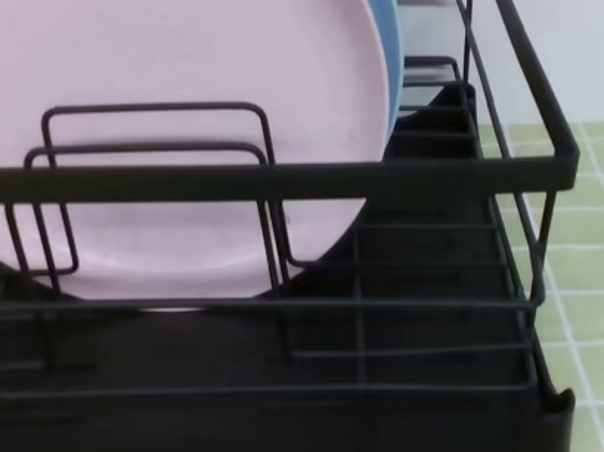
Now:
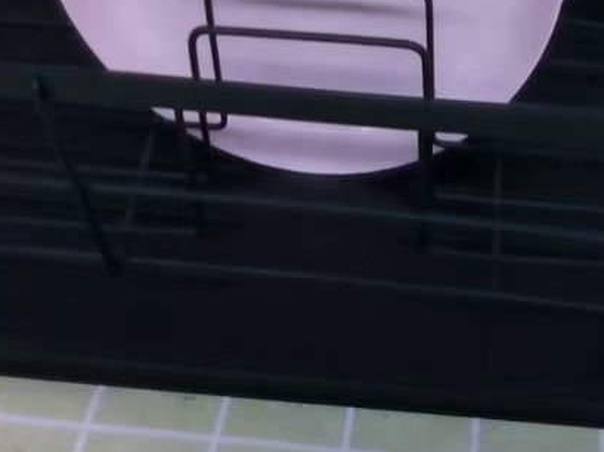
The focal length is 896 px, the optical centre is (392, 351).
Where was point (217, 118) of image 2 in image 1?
[67, 259]
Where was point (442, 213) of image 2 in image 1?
[306, 330]
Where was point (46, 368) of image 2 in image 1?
out of view
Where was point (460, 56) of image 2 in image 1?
hidden
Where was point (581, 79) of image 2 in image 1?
[430, 210]
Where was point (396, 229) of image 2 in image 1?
[261, 349]
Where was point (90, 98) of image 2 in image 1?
out of view
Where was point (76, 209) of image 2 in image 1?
out of view
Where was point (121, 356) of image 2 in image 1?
out of view
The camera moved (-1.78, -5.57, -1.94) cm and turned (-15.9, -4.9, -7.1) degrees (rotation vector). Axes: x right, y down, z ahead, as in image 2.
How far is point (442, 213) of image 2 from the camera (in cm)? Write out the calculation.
Match in image 1: (306, 330)
Lens distortion: small
With the camera's turn undone = (306, 330) rotated by (15.9, 4.9, 7.1) degrees = (400, 68)
Disparity in y = 68 - 213 = -145 px
Pixels from centre = 68 - 351 = -283 px
Depth = (focal length · move down - pixels from centre · move ahead) / disparity = (896 · (-5.57) - (-283) · (-1.94)) / (-145) = (-4990.72 - 549.02) / (-145) = -5539.74 / (-145) = 38.2 cm
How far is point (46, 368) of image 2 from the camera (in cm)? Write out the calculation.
Match in image 1: out of view, so can't triangulate
Depth ≈ 34.2 cm
